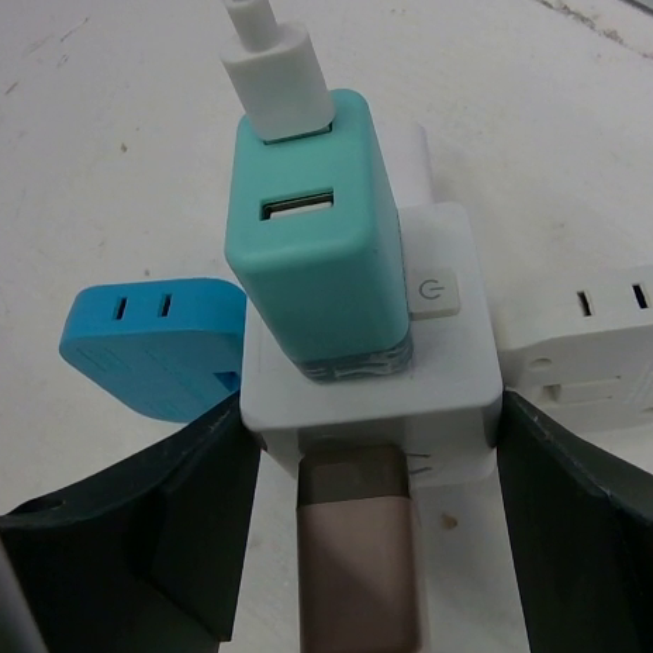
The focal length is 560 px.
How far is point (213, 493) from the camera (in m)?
0.106
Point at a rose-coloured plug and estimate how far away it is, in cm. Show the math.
Pixel: (359, 555)
Opposite edges: (298, 558), (414, 550)
Size in the image = sqrt((414 - 298)**2 + (558 - 550)**2) = 116 px
Real size ~ 2.5 cm
Depth = focal length * real size / size in the image = 560 * 2.5 / 116 = 12.1 cm
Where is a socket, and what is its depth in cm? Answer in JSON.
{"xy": [451, 365], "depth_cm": 12.2}
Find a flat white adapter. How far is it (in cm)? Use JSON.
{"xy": [619, 344], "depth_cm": 13.2}
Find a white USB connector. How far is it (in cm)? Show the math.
Pixel: (275, 62)
Opposite edges: (230, 76), (312, 47)
Size in the image = sqrt((312 - 230)**2 + (76 - 47)**2) = 87 px
Real size ~ 1.4 cm
Depth = focal length * real size / size in the image = 560 * 1.4 / 87 = 9.0 cm
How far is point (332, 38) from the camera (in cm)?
22.9
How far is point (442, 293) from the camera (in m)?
0.127
